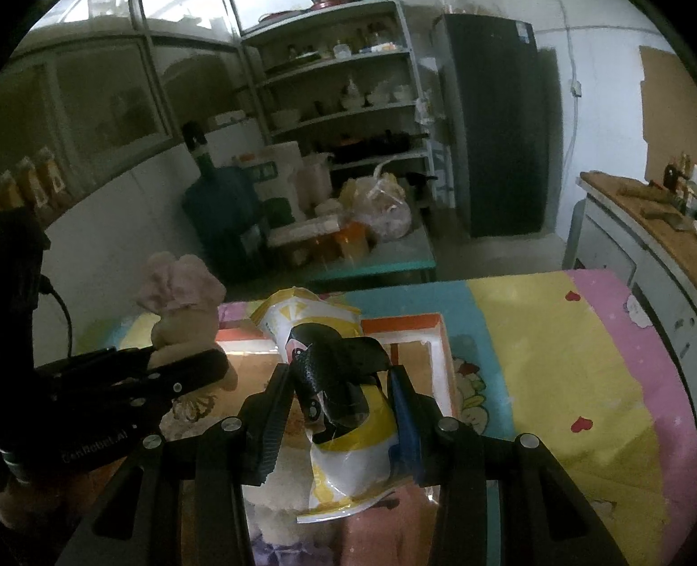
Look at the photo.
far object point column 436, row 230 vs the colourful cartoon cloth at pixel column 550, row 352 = point column 436, row 230
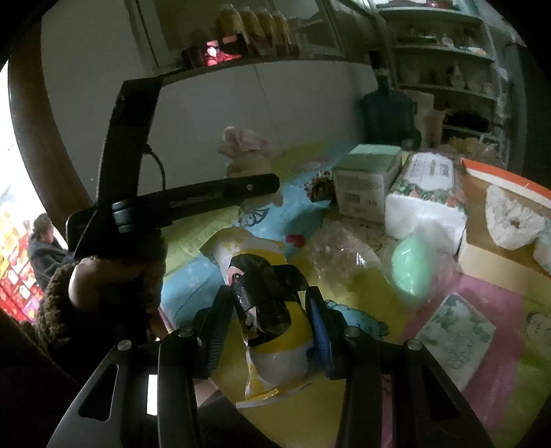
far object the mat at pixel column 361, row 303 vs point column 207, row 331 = mat at pixel column 361, row 303
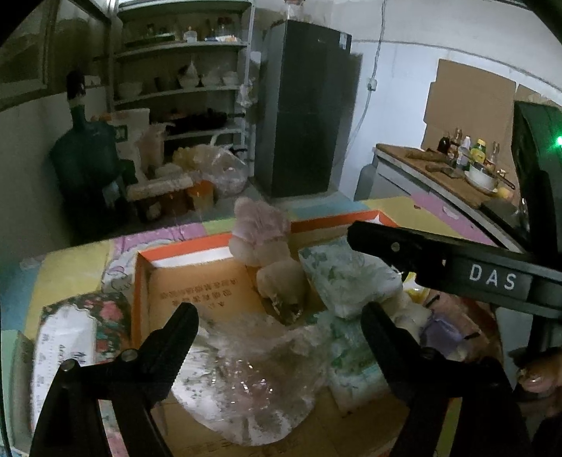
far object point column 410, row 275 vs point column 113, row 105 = point column 113, row 105
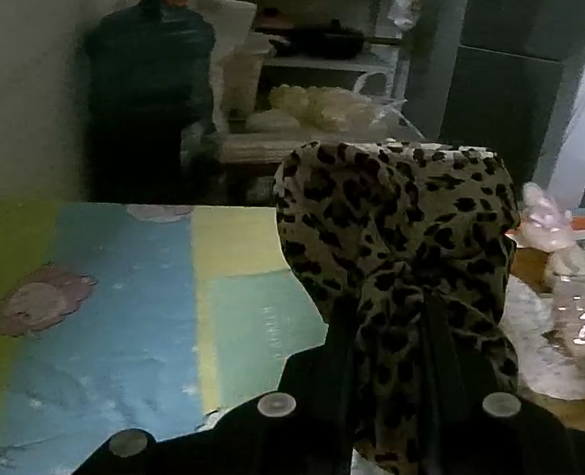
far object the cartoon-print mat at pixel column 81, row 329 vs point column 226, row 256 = point column 226, row 256
